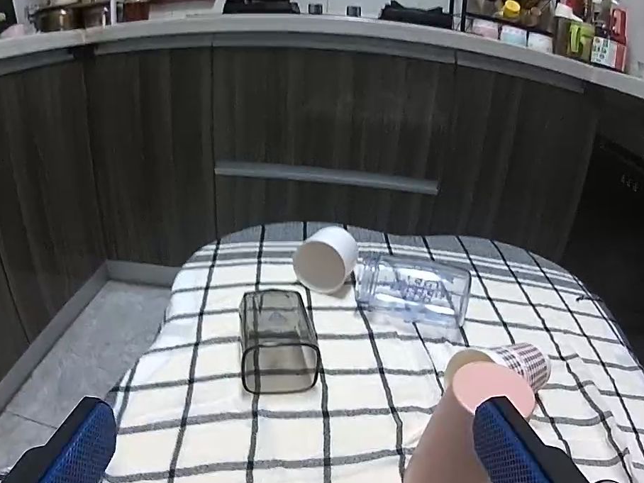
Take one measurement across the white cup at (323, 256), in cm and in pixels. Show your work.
True span ≈ 6.5 cm
Endpoints: (307, 240), (346, 279)
Apparent span = √((346 − 307)² + (279 − 240)²) = 55 px
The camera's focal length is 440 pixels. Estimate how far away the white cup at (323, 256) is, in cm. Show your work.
Depth = focal length × true span / apparent span = 440 × 6.5 / 55 = 52.0 cm
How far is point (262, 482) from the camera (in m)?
0.302
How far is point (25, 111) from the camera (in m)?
0.834
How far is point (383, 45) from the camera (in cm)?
91.5
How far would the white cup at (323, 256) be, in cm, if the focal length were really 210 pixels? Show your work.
Depth = focal length × true span / apparent span = 210 × 6.5 / 55 = 24.8 cm
